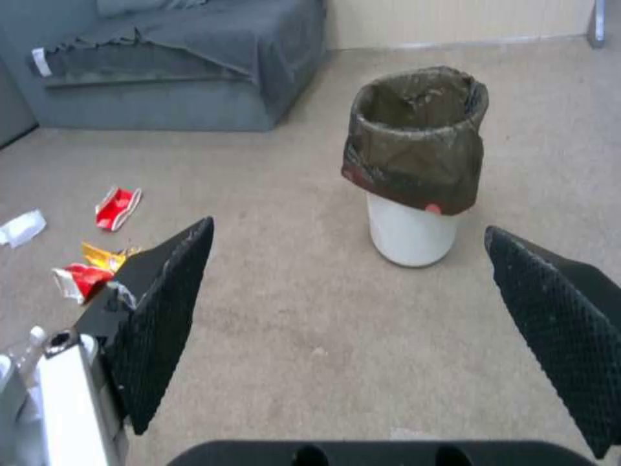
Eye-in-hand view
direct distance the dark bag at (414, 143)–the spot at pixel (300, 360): 36cm
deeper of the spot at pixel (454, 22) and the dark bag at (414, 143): the spot at pixel (454, 22)
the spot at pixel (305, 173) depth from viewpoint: 102cm
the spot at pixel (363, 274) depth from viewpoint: 71cm
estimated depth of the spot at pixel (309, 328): 64cm
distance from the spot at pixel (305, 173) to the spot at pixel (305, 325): 47cm
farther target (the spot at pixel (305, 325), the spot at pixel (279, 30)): the spot at pixel (279, 30)
